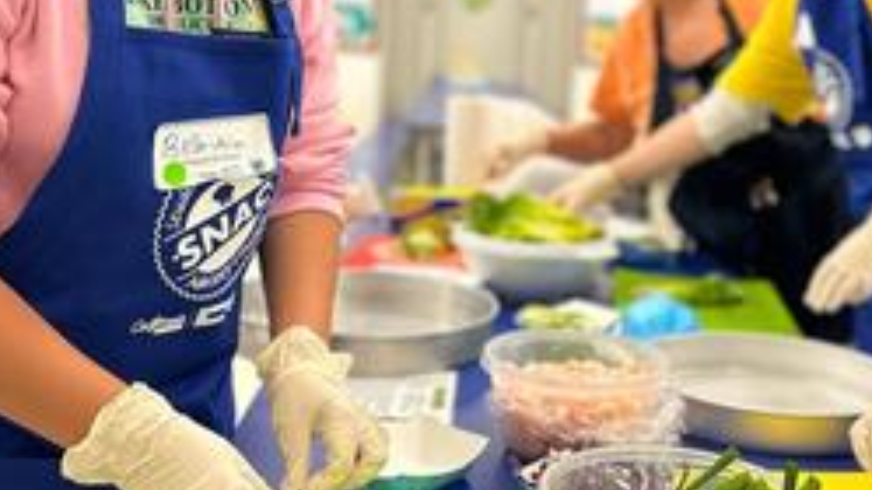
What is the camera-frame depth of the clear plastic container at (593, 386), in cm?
139.8
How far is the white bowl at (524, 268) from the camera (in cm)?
217.2
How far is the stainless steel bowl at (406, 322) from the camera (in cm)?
195.2
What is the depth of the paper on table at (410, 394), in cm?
160.3
